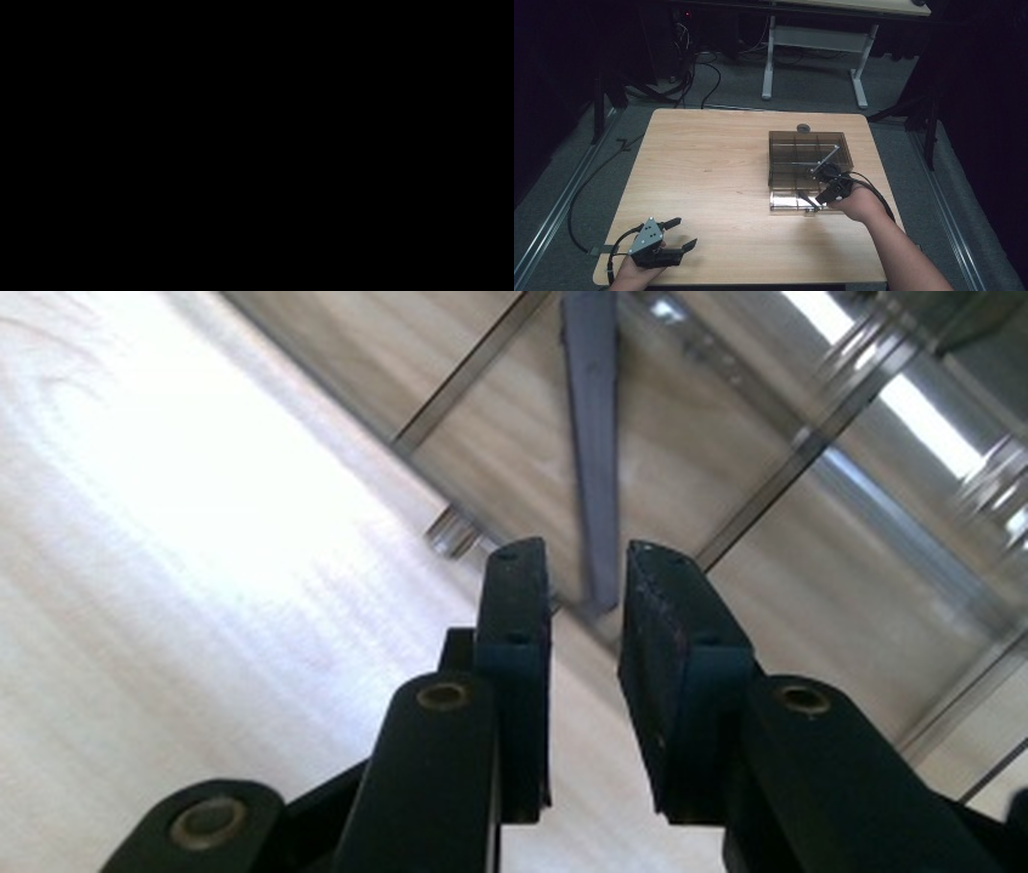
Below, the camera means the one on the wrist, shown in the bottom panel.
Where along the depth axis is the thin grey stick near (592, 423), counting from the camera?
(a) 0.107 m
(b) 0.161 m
b
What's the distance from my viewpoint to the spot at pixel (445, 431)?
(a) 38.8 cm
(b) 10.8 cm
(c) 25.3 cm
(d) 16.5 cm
d
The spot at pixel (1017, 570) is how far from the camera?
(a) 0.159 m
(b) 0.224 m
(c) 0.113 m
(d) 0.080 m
a
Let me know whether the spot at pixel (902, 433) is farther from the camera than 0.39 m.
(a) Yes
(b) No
b
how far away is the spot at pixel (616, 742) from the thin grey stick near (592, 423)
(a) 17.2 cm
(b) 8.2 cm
b
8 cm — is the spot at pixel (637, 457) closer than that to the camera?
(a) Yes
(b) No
b
